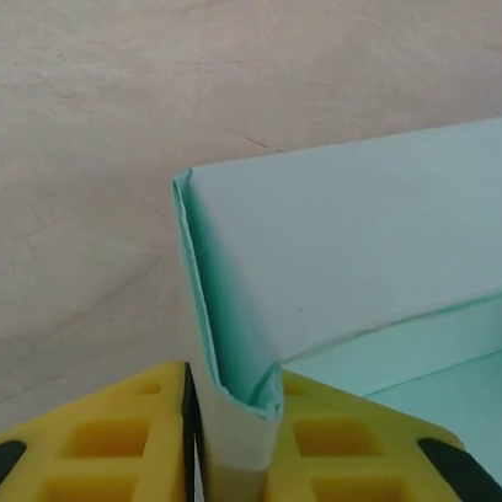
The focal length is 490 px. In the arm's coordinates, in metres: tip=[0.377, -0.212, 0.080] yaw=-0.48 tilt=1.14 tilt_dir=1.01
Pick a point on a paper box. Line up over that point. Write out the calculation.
Paper box: at (409, 225)
Going straight down, the gripper lands at: (221, 391)
Offset right in the picture ~ 0.020 m
Offset up in the picture ~ 0.011 m
Picture right, in the arm's axes = (cos(yaw), sin(yaw)) = (cos(-0.48), sin(-0.48)) = (0.887, -0.462)
Picture up, in the arm's axes = (-sin(yaw), cos(yaw)) = (0.462, 0.887)
Move = offset right * picture right + offset up * picture up = 0.020 * (0.887, -0.462) + 0.011 * (0.462, 0.887) = (0.023, 0.001) m
Target = tip + move = (0.377, -0.212) + (0.023, 0.001) = (0.400, -0.211) m
Distance to move = sqrt(0.023**2 + 0.001**2) = 0.023 m
Already lined up (within 0.02 m)? 0.023 >= 0.02, so no
